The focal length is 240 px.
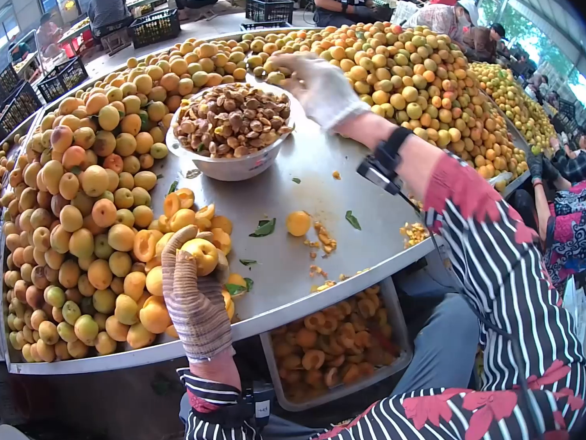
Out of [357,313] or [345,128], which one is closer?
[345,128]

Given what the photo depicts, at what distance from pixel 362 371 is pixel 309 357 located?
0.496 ft

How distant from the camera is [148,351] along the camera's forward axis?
0.290 meters

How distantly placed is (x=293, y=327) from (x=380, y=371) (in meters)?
0.263

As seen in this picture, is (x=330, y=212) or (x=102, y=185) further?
(x=330, y=212)

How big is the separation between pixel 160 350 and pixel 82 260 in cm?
22.4

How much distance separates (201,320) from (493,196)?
33.7 cm

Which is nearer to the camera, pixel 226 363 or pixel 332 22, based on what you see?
pixel 226 363

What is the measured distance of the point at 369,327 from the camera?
21.57 inches

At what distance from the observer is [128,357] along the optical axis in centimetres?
26.9

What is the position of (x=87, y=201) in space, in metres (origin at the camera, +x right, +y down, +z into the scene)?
(-0.366, -0.037, 0.312)

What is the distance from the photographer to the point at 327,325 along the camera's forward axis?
517 millimetres

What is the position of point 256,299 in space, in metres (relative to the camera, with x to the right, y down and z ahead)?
(-0.063, 0.140, 0.404)

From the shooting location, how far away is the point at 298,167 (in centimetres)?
55.3

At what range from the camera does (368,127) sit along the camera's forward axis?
0.896ft

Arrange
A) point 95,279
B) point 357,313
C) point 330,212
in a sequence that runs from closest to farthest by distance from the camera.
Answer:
point 95,279, point 330,212, point 357,313

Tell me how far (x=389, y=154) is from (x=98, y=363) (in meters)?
0.545

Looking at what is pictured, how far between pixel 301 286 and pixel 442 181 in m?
0.295

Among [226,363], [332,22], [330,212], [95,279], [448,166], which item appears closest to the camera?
[448,166]

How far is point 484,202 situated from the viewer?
193 mm

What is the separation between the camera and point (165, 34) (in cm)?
156.3

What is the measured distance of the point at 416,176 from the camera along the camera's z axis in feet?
0.829

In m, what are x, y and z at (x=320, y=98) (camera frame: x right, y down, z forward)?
(0.038, -0.157, 0.280)
